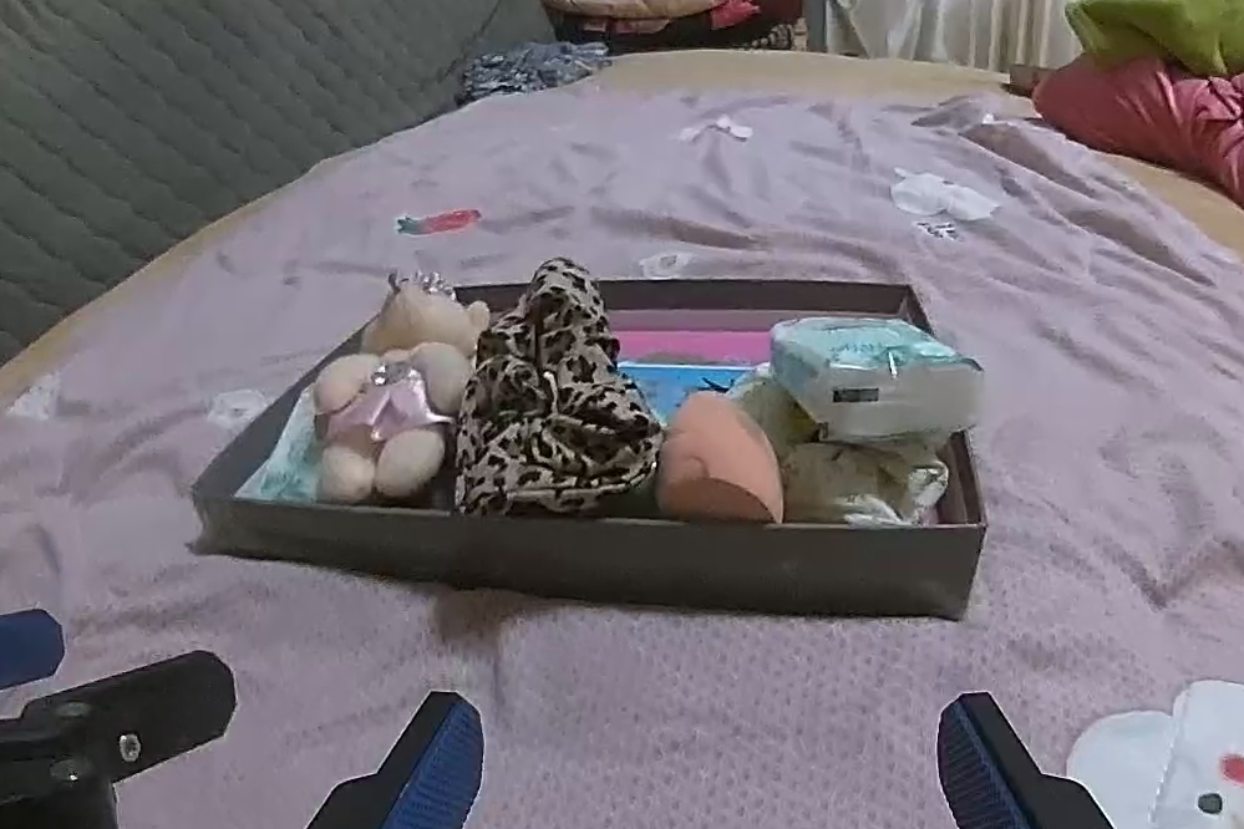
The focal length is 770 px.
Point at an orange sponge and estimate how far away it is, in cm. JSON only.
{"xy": [717, 461], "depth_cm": 23.3}
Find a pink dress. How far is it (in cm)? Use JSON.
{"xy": [389, 407], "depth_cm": 26.0}
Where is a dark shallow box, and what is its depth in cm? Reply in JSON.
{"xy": [593, 560], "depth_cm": 24.8}
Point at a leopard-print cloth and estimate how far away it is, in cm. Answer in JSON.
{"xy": [547, 411], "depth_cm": 24.6}
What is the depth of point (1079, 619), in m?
0.243
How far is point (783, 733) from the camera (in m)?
0.217
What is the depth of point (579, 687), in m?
0.233
